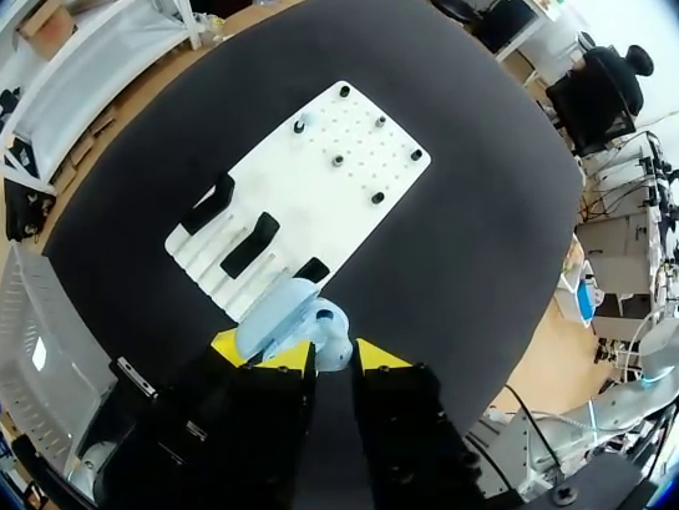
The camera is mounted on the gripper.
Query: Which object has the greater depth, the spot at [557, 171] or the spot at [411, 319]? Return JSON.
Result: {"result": "spot at [557, 171]"}
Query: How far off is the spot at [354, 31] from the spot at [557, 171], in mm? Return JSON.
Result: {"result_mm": 471}
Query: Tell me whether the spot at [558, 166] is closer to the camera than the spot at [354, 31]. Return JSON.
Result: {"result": false}
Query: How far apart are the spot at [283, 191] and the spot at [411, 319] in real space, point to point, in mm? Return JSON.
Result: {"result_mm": 204}
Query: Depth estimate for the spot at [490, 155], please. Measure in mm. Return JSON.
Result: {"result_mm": 338}
